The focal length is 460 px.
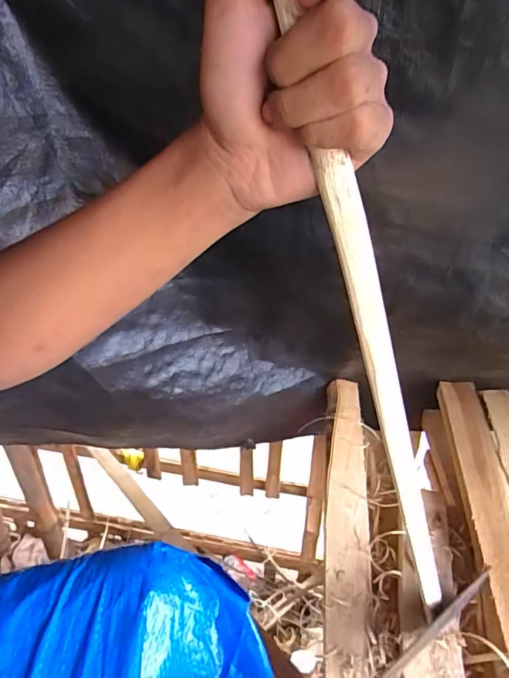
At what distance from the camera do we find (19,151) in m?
0.422

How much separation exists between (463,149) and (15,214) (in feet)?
1.291

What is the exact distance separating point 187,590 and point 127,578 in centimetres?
5.0

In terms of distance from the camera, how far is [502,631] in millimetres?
409

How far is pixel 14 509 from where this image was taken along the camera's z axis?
1.131 meters

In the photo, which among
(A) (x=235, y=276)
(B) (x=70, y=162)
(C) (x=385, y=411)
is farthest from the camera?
(A) (x=235, y=276)

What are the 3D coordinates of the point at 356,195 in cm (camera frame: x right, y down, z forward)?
(5.0, -7.1, 22.7)

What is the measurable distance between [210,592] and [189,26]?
44.8 centimetres

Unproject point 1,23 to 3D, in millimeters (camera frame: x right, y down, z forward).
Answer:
(-212, -265, 381)

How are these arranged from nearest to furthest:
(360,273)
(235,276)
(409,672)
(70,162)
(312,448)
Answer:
(360,273)
(409,672)
(70,162)
(235,276)
(312,448)

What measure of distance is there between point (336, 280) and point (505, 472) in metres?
0.309

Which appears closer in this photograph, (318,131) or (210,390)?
(318,131)

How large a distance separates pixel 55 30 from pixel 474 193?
14.61 inches

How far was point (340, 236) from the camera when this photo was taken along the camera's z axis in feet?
0.772

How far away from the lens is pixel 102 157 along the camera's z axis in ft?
1.531

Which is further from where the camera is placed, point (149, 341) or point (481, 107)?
point (149, 341)

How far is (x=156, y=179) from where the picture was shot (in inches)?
9.48

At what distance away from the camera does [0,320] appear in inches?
10.60

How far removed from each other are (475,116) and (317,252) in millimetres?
169

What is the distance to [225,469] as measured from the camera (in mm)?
980

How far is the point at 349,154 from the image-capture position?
0.214 meters

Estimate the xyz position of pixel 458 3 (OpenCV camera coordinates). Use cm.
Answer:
(12.8, -21.1, 28.6)

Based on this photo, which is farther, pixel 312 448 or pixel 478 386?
pixel 312 448
